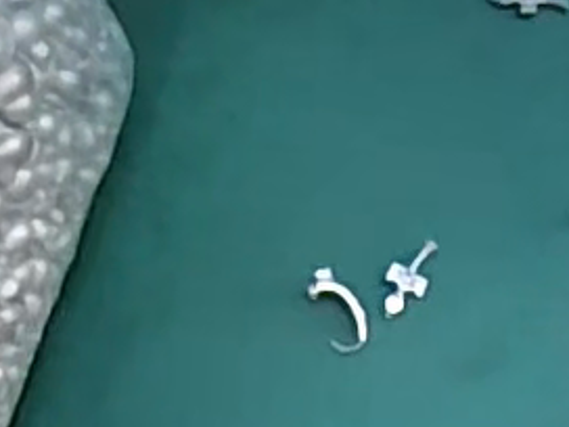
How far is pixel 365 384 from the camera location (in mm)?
309

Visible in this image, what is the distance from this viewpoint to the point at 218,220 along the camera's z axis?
0.326 metres

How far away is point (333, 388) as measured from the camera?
1.015 feet

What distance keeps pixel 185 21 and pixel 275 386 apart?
102 mm

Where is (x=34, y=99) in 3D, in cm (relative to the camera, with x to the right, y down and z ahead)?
(-4.6, -2.2, 25.0)

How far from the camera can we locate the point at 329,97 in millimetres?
336

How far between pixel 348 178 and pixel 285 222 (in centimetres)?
1.9

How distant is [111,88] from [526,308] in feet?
0.366

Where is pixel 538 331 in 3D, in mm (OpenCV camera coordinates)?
(62, 29, 306)

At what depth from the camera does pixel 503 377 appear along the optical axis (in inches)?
11.95

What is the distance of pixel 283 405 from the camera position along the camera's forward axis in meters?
0.309

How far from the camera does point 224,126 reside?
33.5 centimetres

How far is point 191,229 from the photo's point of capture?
0.326 metres

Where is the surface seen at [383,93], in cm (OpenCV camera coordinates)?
(2.6, -3.2, 33.4)

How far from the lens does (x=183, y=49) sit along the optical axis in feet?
1.123
